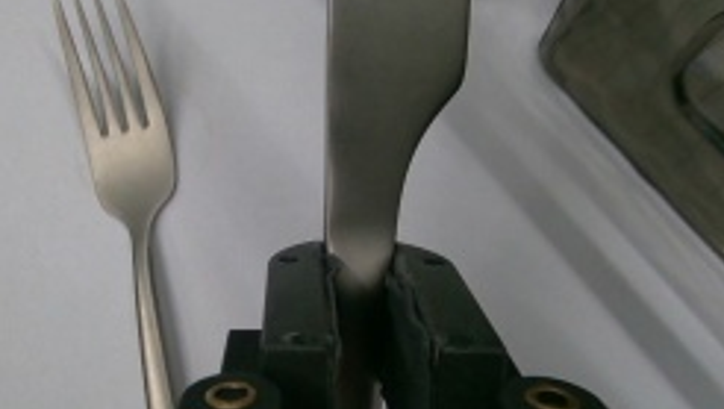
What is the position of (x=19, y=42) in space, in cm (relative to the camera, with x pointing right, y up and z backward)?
(-10.3, 4.9, -18.4)

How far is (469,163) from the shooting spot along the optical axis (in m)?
0.176

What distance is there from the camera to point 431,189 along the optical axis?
0.173 m

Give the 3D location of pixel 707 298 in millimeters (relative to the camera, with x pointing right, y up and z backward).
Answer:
(85, -24, -167)

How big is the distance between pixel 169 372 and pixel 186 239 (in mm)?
35

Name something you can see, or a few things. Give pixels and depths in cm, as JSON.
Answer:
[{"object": "silver four-tined metal fork", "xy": [116, 130], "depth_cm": 17.4}]

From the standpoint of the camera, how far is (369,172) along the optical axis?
0.303ft

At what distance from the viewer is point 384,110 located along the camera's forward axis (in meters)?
0.089

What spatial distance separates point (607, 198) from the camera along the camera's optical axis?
17.4cm

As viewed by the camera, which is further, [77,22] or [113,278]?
[77,22]

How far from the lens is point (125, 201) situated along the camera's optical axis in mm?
168

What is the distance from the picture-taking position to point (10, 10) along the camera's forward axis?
18.8cm

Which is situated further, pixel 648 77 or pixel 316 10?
pixel 316 10

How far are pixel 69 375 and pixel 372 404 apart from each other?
0.316 ft

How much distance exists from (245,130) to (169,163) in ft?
0.075

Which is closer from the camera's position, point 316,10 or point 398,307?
point 398,307

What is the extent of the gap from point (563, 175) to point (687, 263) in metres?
0.037

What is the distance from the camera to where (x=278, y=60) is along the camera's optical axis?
0.184 m
